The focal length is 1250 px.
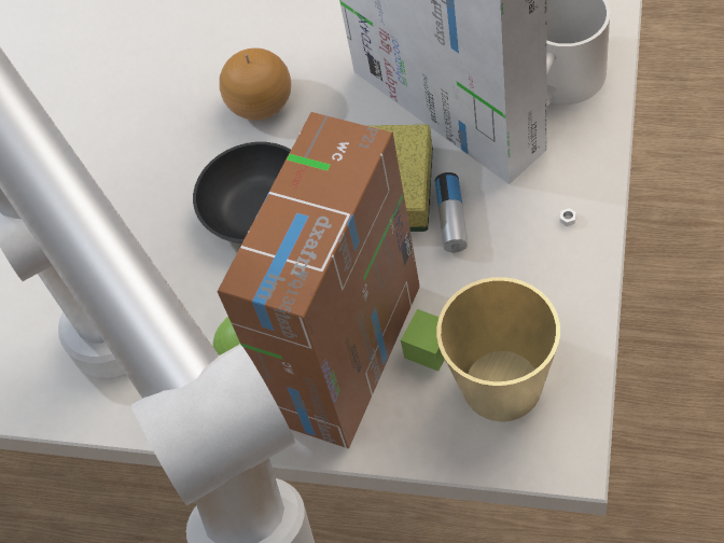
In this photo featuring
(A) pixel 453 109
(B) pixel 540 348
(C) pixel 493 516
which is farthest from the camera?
(C) pixel 493 516

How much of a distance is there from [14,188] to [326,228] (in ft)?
0.740

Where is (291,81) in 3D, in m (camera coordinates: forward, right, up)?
(1.187, -0.067, 0.180)

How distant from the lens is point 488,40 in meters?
0.949

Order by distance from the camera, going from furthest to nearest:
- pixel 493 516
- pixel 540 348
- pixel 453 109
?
pixel 493 516
pixel 453 109
pixel 540 348

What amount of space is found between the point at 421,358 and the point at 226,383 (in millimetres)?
396

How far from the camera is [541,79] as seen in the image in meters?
1.018

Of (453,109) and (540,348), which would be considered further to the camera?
(453,109)

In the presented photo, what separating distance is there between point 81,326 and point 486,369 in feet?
1.068

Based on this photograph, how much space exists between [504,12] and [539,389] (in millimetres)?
282

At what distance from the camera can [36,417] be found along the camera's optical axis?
3.396ft

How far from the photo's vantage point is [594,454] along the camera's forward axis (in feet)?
3.138

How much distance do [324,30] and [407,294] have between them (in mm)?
326

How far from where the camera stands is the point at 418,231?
42.51 inches

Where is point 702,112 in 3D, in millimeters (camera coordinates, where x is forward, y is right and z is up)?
(1921, 525, 245)

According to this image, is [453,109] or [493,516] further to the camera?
[493,516]

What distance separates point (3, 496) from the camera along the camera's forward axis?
1.738 meters

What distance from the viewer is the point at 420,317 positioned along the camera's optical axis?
3.287 feet

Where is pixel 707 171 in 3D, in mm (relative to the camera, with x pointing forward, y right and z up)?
(1865, 516, 149)

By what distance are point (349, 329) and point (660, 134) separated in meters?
1.141

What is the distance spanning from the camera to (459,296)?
3.080ft

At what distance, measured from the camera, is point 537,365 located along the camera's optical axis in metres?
0.987
